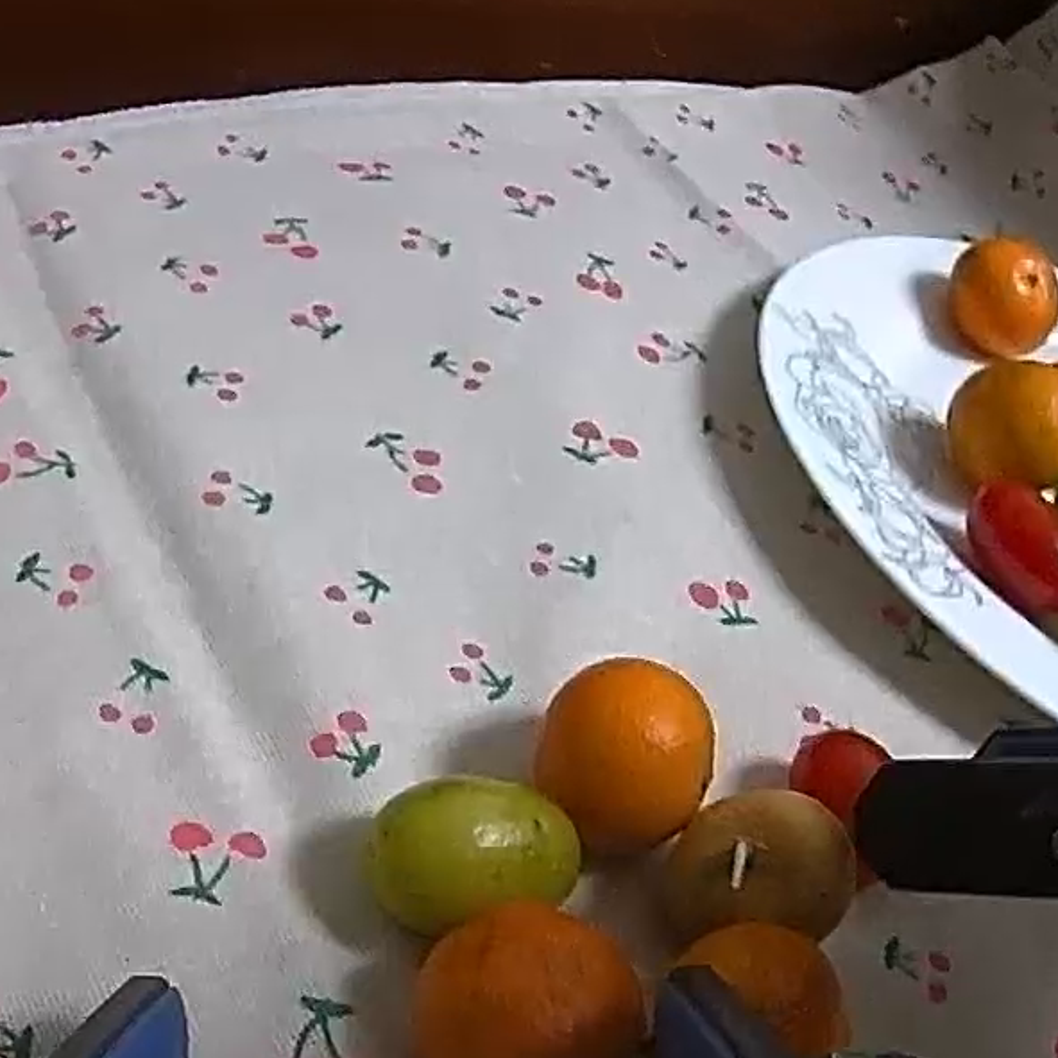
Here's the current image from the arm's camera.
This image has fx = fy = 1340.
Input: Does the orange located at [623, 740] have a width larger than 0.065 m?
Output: no
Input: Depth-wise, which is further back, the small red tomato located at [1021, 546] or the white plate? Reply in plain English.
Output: the white plate
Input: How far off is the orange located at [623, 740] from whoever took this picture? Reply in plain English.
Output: I'd say 0.198 m.
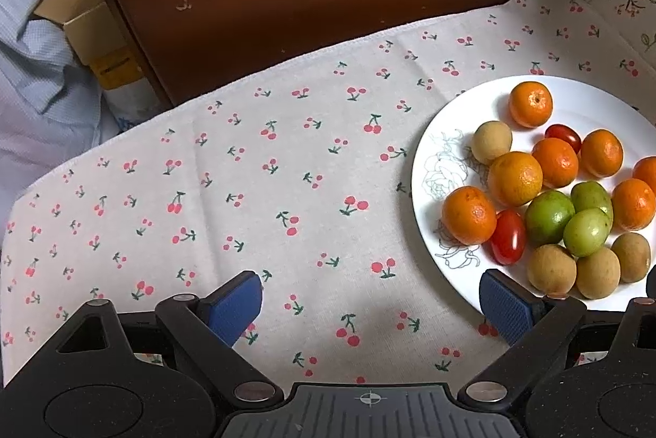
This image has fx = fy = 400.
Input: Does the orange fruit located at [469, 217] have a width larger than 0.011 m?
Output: yes
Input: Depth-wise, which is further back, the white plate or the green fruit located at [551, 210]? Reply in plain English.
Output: the white plate
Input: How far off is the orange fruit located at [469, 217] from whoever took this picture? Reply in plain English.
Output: I'd say 0.199 m.
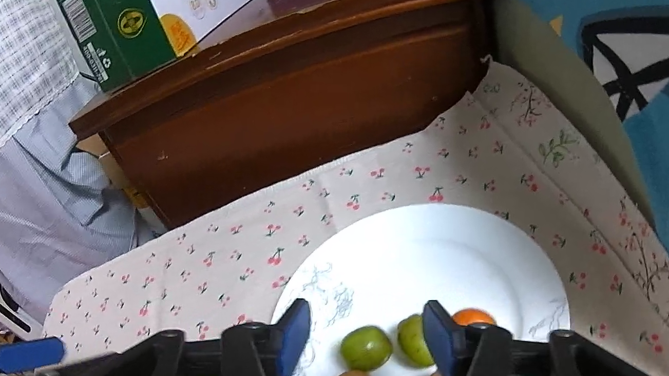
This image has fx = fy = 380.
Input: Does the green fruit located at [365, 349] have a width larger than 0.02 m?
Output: yes
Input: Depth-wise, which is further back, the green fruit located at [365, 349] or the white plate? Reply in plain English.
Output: the white plate
